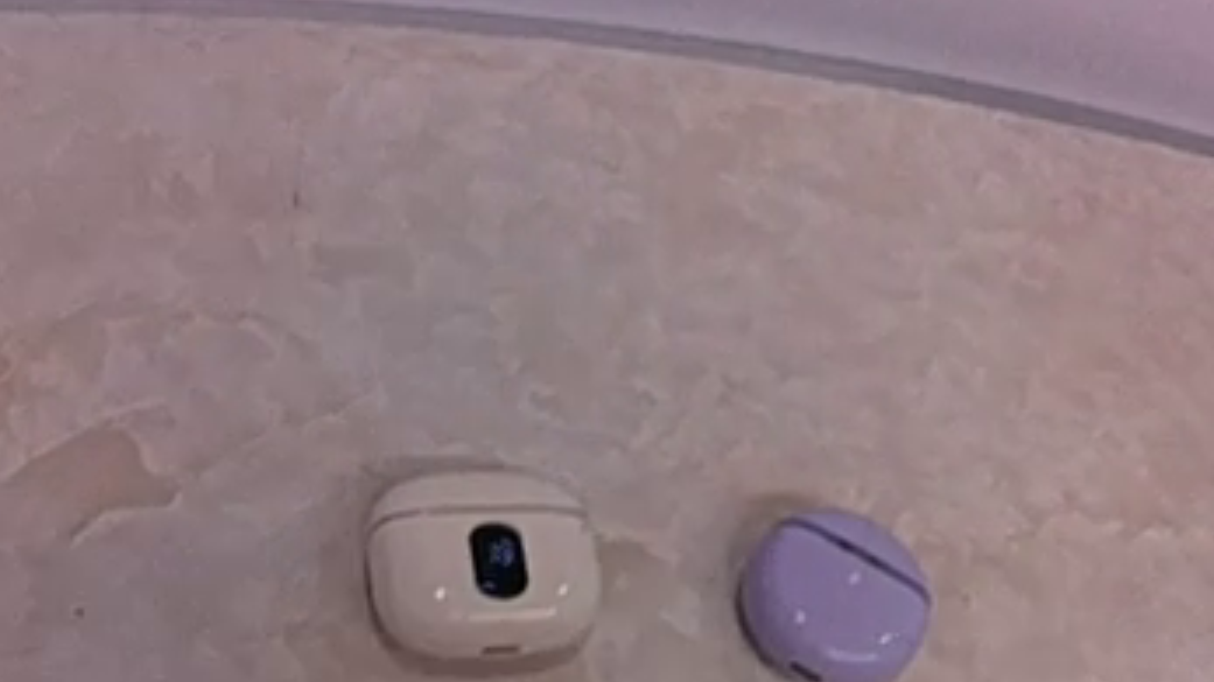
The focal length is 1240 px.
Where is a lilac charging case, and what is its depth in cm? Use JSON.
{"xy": [834, 599], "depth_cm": 30.5}
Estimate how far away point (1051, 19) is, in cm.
52.9
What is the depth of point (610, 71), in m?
0.43
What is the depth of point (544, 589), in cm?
27.6
